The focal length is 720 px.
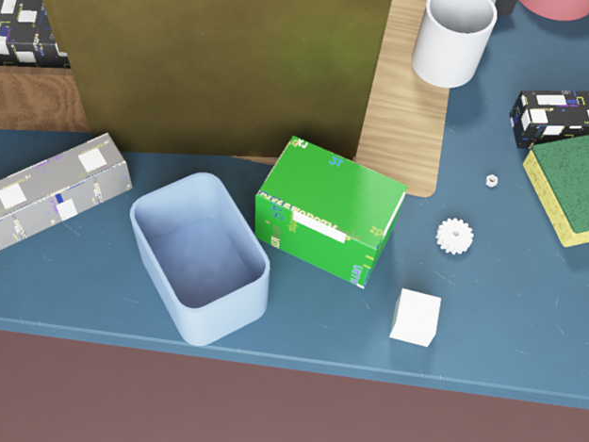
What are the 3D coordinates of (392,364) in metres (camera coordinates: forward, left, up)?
(0.615, -0.083, -0.121)

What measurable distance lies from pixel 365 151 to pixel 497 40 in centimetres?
22.1

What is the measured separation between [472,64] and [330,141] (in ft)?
0.599

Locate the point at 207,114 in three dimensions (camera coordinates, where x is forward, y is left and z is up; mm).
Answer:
(653, 79, 96)

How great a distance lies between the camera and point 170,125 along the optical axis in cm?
66.7

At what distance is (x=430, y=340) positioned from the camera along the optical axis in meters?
0.612

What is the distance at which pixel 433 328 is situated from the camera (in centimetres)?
59.8

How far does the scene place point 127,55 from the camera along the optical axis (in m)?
0.586

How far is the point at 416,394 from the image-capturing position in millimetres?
1556

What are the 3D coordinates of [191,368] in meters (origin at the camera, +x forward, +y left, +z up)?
(1.554, 0.221, -0.316)

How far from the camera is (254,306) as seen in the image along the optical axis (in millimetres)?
600

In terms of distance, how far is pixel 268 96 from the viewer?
0.630 meters

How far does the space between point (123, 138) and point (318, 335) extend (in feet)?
0.859

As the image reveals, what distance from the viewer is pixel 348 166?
62.1cm

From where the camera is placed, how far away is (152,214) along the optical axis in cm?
62.2
